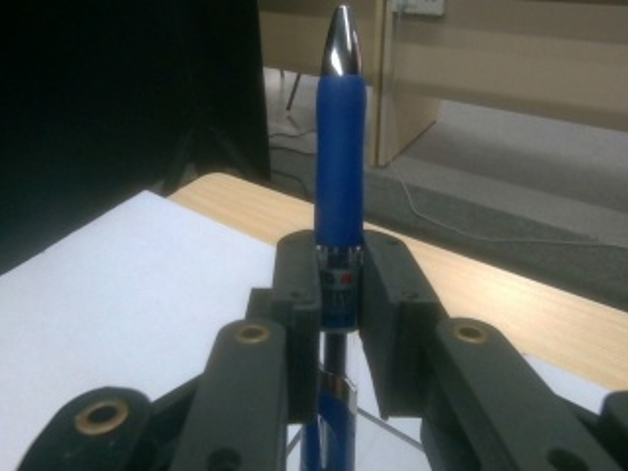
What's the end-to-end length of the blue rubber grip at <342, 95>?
1.3 in.

